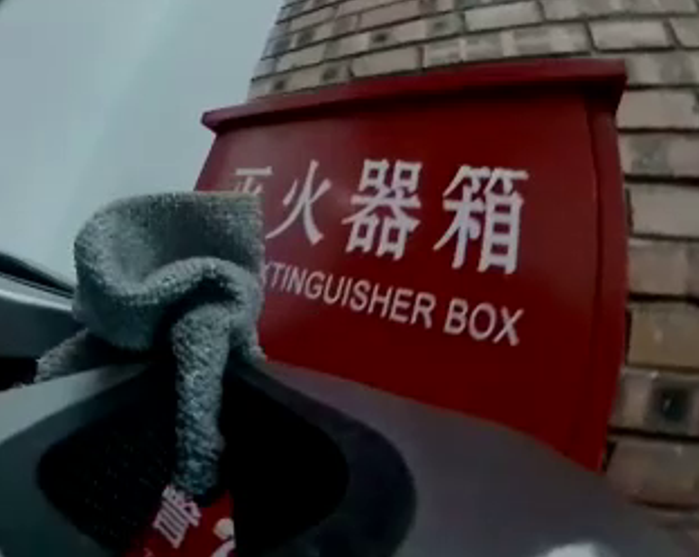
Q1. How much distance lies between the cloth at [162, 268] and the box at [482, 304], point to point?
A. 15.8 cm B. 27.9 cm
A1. A. 15.8 cm

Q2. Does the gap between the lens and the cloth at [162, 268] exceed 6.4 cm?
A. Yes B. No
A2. A. Yes

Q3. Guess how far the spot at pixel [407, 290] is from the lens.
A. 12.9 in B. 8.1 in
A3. B. 8.1 in

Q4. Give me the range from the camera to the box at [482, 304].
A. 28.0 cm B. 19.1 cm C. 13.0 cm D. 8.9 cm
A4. B. 19.1 cm

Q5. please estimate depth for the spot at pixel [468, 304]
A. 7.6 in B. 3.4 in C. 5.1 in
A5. A. 7.6 in

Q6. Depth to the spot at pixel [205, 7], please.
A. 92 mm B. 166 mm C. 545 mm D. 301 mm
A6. C. 545 mm

